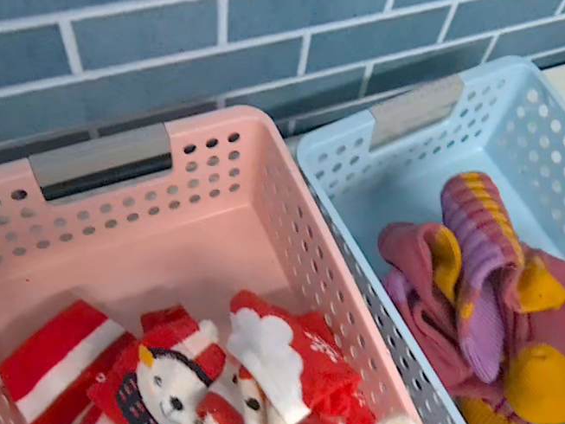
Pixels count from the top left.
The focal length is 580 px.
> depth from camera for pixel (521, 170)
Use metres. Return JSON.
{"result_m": 0.484}
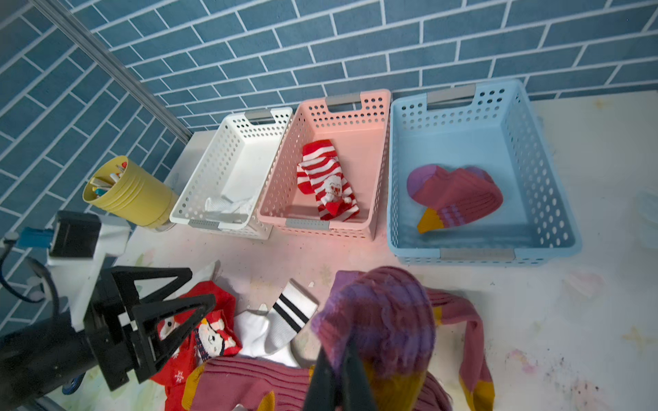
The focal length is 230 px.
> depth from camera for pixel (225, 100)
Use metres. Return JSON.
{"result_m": 0.658}
